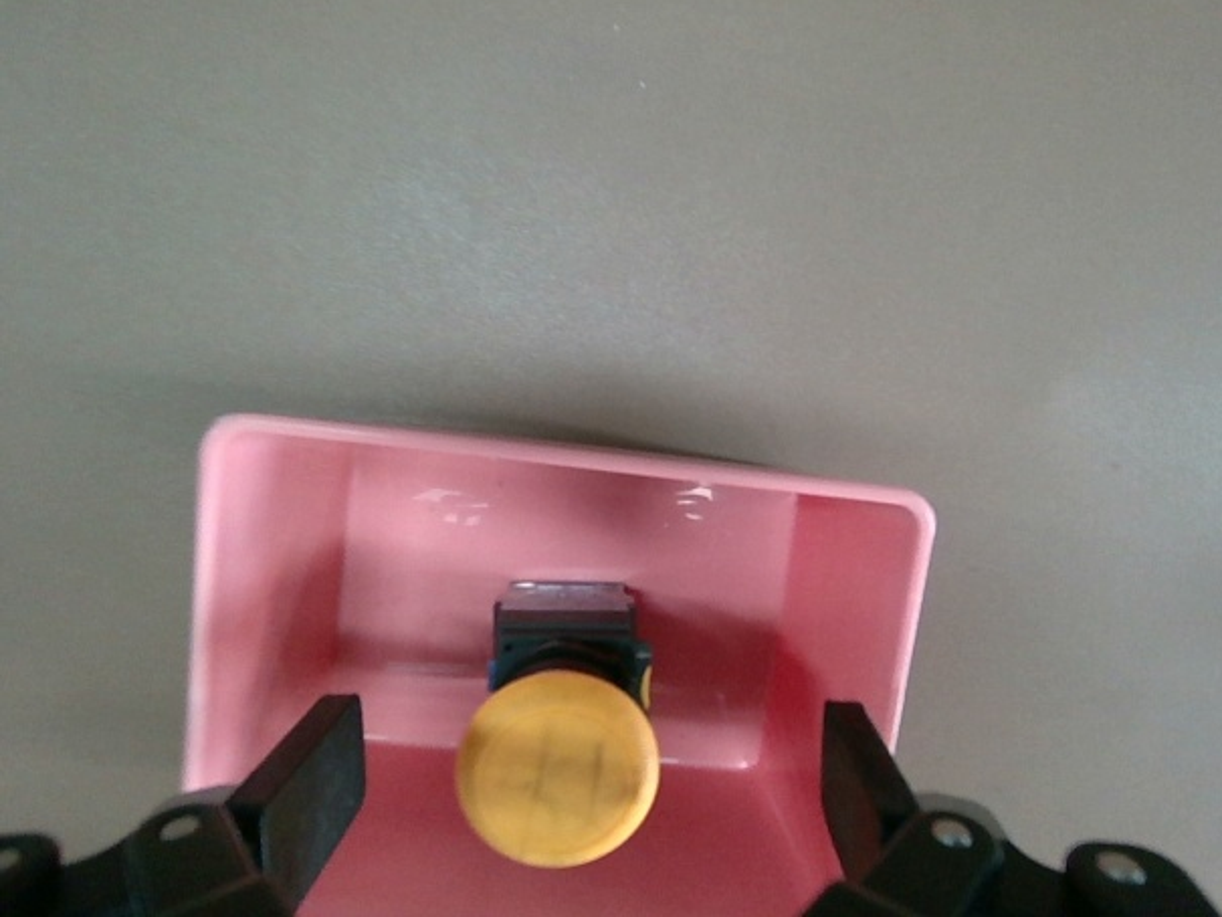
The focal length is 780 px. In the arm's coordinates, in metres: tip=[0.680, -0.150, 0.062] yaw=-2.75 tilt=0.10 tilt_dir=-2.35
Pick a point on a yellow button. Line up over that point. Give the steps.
Yellow button: pixel (556, 770)
Spot straight below the gripper: (599, 719)
Error right in the picture ≈ -0.009 m
Error up in the picture ≈ -0.003 m
Picture right, in the arm's axes = (cos(yaw), sin(yaw)) = (cos(-2.75), sin(-2.75)) = (-0.924, -0.382)
Picture up, in the arm's axes = (-sin(yaw), cos(yaw)) = (0.382, -0.924)
Move = error right × picture right + error up × picture up = -0.009 × (-0.924, -0.382) + (-0.003) × (0.382, -0.924) = (0.007, 0.006) m
Target = tip + move = (0.680, -0.150) + (0.007, 0.006) = (0.687, -0.144) m
Distance to move = √(0.007² + 0.006²) = 0.009 m
Already lined up (within 0.02 m)? 0.009 < 0.02, so yes
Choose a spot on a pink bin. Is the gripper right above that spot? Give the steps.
Pink bin: pixel (404, 532)
Spot straight below the gripper: (599, 719)
Error right in the picture ≈ -0.052 m
Error up in the picture ≈ 0.028 m
Picture right, in the arm's axes = (cos(yaw), sin(yaw)) = (cos(-2.75), sin(-2.75)) = (-0.924, -0.382)
Picture up, in the arm's axes = (-sin(yaw), cos(yaw)) = (0.382, -0.924)
Move = error right × picture right + error up × picture up = -0.052 × (-0.924, -0.382) + 0.028 × (0.382, -0.924) = (0.059, -0.006) m
Target = tip + move = (0.680, -0.150) + (0.059, -0.006) = (0.739, -0.156) m
Distance to move = √(0.059² + (-0.006)²) = 0.059 m
Lined up (within 0.02 m)? 0.059 ≥ 0.02, so no
